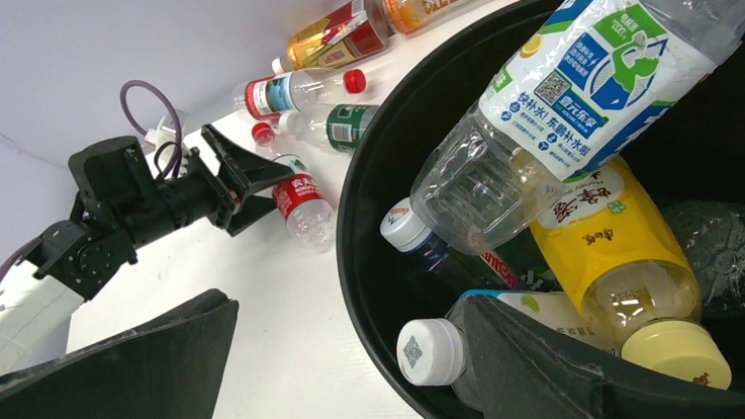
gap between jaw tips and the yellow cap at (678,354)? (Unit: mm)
119

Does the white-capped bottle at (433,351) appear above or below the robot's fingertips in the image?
below

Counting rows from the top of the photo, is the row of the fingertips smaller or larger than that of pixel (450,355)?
smaller

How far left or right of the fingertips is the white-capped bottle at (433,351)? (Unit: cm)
3.6 to the right

